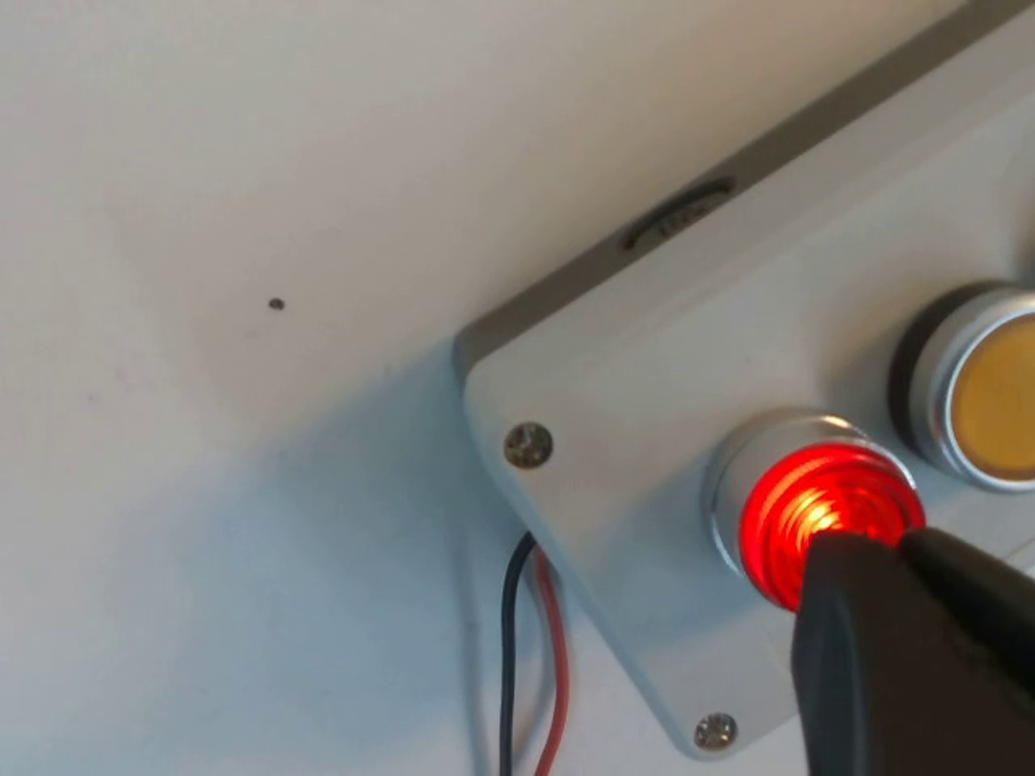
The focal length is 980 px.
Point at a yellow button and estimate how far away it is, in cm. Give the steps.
Position in the image: (993, 396)
Endpoints: (992, 332), (992, 476)
Size in pixels = 476 - 332 = 144 px
Real size ≈ 2.1 cm
Depth = focal length · real size / size in pixels = 980 · 2.1 / 144 = 14.3 cm
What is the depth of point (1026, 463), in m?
0.14
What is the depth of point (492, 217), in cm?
19.7
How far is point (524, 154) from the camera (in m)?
0.20
